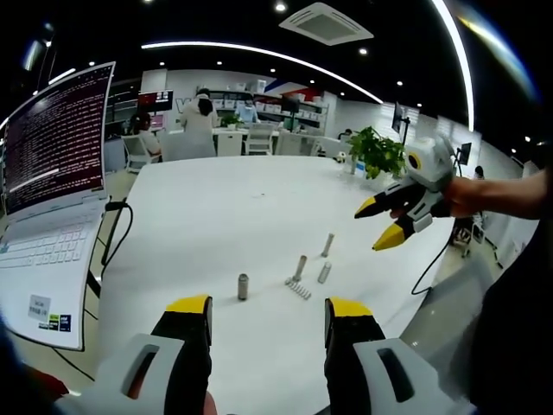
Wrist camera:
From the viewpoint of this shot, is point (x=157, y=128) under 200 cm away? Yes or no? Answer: No.
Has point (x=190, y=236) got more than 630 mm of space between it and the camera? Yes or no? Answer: No.
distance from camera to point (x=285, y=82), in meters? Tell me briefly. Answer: Relative to the camera, point (x=285, y=82) sits at a depth of 5.168 m.
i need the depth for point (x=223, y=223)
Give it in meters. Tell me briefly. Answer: The camera is separated from point (x=223, y=223) by 0.466 m.
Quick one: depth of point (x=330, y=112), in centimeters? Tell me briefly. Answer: Seen from the camera, point (x=330, y=112) lies at a depth of 620.4 cm.
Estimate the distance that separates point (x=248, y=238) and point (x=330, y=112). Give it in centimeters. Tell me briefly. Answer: The estimated distance from point (x=330, y=112) to point (x=248, y=238) is 750.5 cm.
